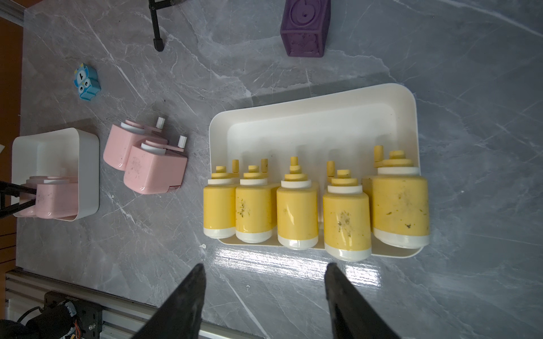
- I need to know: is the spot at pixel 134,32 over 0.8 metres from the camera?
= no
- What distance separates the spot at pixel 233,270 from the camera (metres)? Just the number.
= 0.323
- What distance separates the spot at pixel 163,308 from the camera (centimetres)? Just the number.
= 6.7
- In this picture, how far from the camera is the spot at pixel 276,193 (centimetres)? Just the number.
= 23.9
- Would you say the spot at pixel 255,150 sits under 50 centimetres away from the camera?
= yes
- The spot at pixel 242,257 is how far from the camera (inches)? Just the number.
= 12.5
